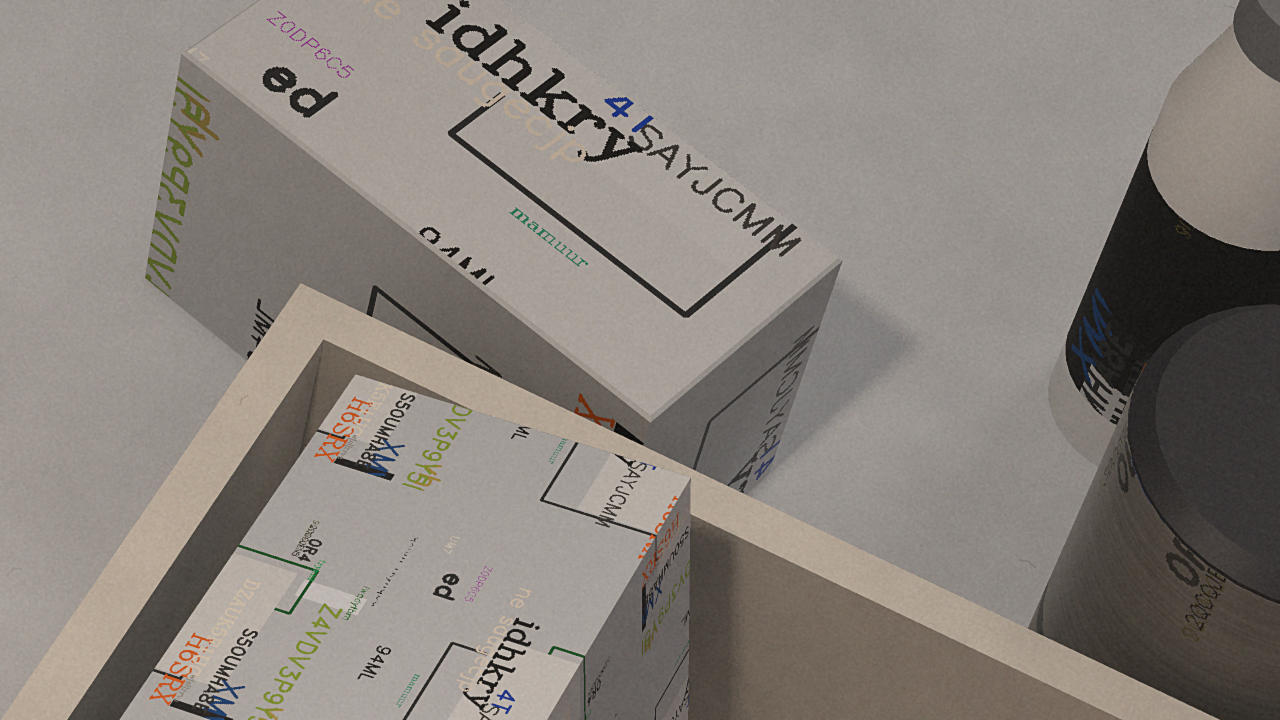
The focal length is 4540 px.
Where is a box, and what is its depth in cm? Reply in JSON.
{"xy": [486, 219], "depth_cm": 90.5}
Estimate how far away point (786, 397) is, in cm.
94.6
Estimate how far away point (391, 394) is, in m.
0.841
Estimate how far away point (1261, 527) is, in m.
0.845
